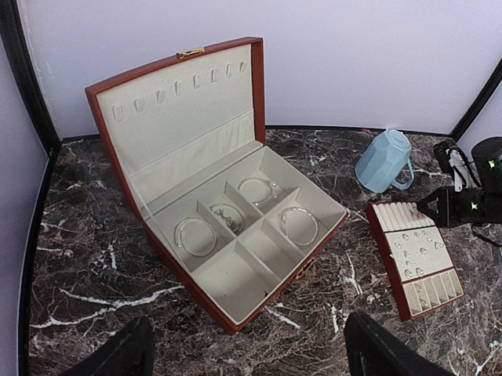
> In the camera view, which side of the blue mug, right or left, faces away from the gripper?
Right.
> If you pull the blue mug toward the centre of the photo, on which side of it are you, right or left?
Left.
